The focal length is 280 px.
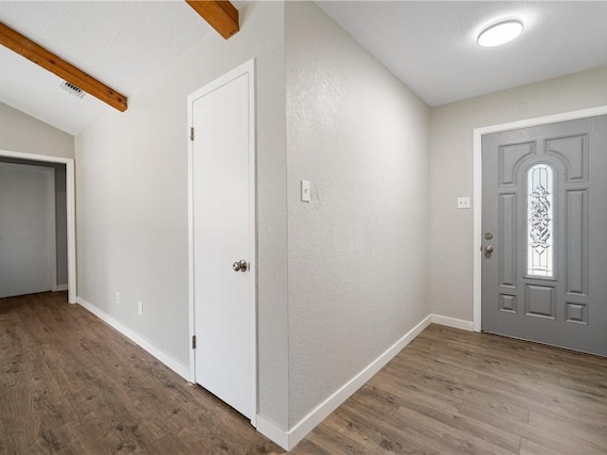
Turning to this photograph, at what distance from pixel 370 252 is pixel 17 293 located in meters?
5.90

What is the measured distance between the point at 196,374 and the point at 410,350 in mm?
1890

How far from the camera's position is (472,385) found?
207cm

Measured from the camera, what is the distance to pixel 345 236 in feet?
6.28

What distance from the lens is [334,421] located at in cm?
168

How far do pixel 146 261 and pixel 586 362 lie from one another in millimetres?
3933

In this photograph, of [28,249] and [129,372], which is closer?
[129,372]

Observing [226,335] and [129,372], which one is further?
[129,372]

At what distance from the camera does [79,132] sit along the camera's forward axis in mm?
3852

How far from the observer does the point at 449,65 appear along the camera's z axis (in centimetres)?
239

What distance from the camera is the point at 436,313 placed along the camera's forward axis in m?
3.27

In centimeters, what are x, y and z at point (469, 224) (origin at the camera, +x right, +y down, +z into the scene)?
(178, -3, 306)

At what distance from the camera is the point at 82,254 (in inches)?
152

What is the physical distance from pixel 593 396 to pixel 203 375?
2673 millimetres

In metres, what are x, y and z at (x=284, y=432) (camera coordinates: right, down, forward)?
(-0.11, 1.10, 1.47)

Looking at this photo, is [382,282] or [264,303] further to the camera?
[382,282]

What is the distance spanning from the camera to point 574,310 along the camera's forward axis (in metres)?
2.60

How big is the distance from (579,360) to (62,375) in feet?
14.0

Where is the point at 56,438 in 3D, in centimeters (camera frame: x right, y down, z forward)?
(-142, 121, 151)

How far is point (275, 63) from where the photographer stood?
1.48m

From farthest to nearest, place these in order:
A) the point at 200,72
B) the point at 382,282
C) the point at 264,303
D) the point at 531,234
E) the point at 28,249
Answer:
1. the point at 28,249
2. the point at 531,234
3. the point at 382,282
4. the point at 200,72
5. the point at 264,303

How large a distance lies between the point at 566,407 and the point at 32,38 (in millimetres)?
4829

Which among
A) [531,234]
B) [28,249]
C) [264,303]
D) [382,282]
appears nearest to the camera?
[264,303]
